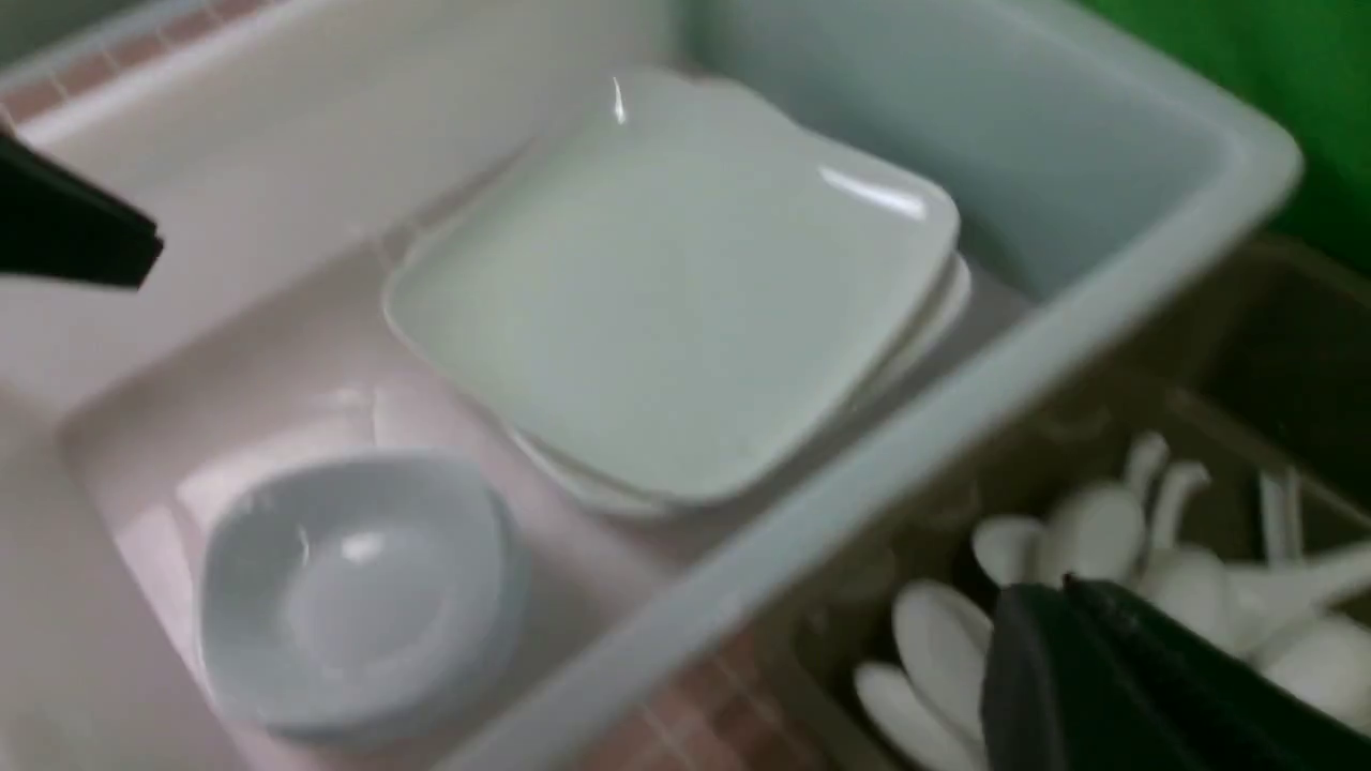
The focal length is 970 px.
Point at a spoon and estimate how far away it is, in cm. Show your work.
Pixel: (1007, 533)
Endpoints: (994, 582), (1013, 514)
Size in pixels = sqrt((1013 - 994)**2 + (582 - 514)**2) = 71 px
Actual size ~ 2.9 cm
Distance from the camera = focal length * actual size / size in pixels = 970 * 2.9 / 71 = 39.6 cm
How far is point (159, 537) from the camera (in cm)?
47.1
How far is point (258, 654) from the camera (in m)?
0.386
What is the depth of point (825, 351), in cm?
45.4
